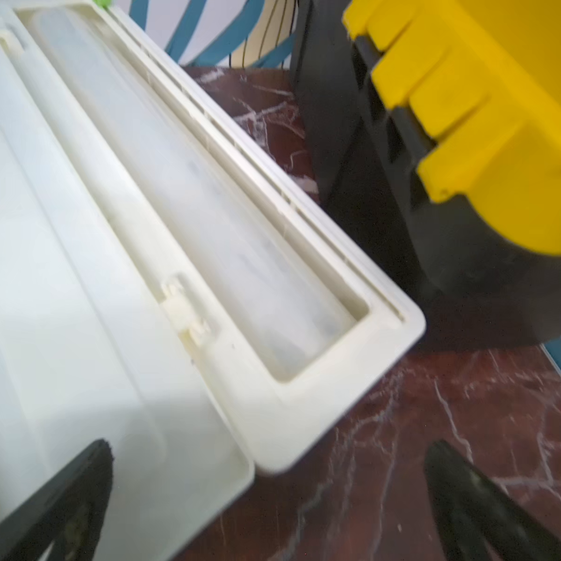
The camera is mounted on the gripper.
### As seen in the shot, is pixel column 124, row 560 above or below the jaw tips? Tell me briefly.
In the shot, pixel column 124, row 560 is below the jaw tips.

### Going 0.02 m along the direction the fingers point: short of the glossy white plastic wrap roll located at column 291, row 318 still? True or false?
true

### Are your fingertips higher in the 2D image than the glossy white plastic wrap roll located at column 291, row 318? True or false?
False.

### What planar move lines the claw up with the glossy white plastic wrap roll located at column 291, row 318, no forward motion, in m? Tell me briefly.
Jog 0.010 m right and 0.010 m up.

